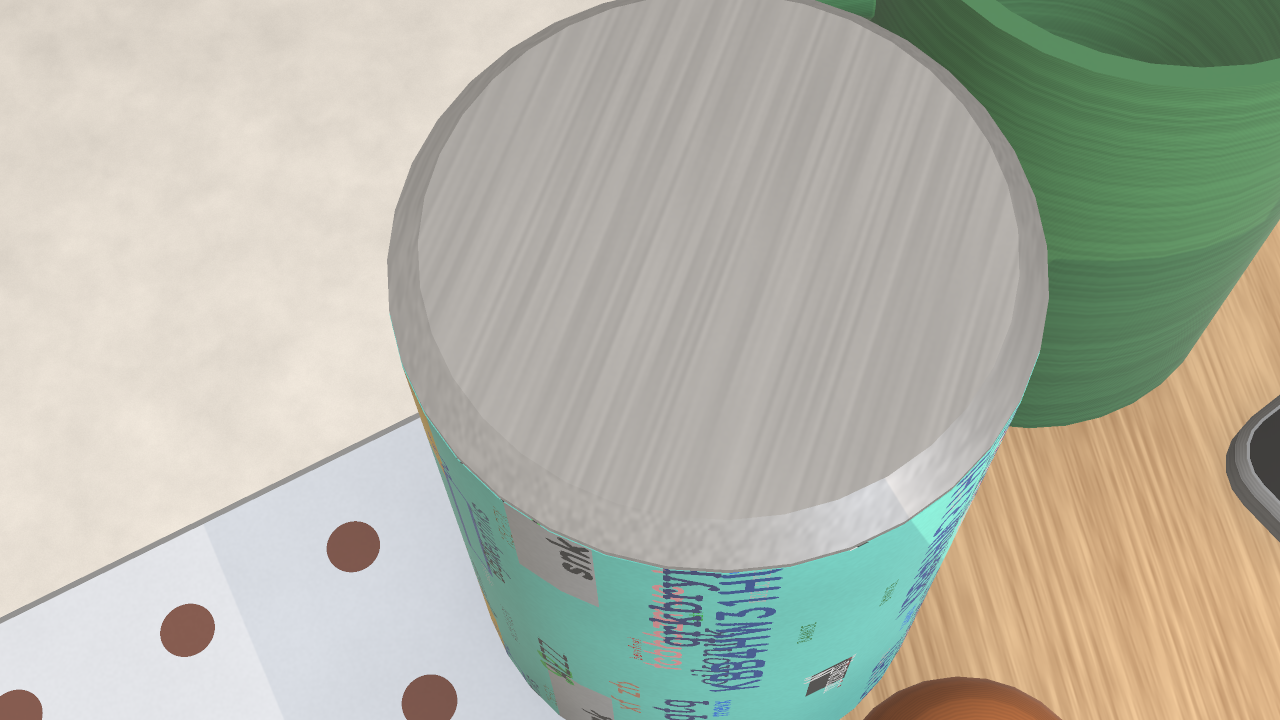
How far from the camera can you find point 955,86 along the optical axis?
190mm

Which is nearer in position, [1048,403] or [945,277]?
[945,277]

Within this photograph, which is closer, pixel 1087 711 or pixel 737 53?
pixel 737 53

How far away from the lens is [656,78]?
0.617ft

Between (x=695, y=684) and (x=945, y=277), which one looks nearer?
(x=945, y=277)

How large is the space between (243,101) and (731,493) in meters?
1.124

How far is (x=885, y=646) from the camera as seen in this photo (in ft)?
0.761

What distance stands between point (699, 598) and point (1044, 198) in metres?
0.081

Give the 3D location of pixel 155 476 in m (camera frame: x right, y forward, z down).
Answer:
(-0.327, 1.101, 0.079)

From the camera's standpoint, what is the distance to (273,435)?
111.2 centimetres

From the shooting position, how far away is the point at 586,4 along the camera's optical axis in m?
1.261

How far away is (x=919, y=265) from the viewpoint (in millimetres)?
177

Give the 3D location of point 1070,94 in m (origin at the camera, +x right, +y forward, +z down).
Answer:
(0.053, 0.200, -0.033)

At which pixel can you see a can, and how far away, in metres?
[713, 347], 0.174 metres

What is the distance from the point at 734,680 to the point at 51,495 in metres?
0.977

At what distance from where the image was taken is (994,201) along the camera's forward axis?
0.592ft

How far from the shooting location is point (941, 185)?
0.182 metres

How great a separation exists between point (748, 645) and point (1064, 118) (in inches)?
3.01
